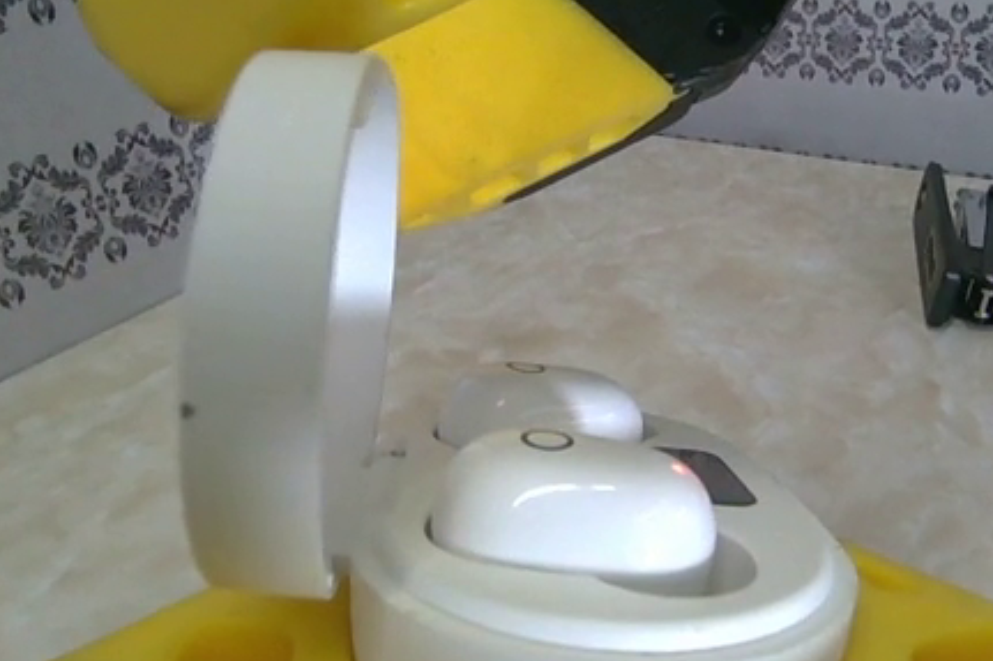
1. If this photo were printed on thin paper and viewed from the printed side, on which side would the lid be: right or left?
left
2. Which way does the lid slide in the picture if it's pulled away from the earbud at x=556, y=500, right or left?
left
